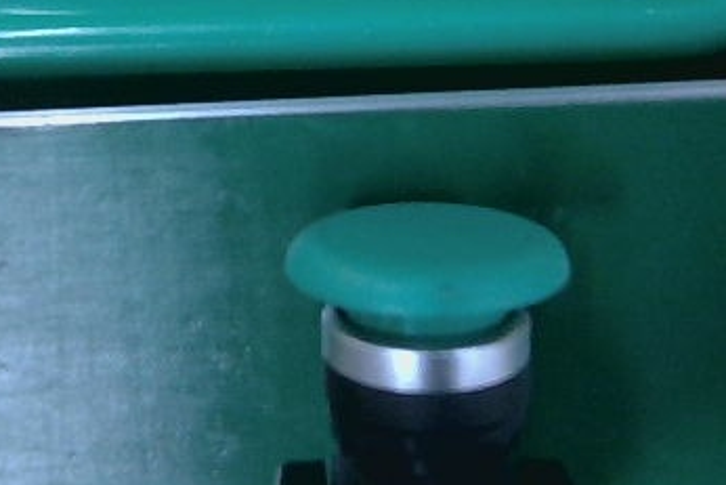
length (the green button seen at (416, 269))	1.6 inches
the green button seen at (416, 269) depth estimate	5.2 inches
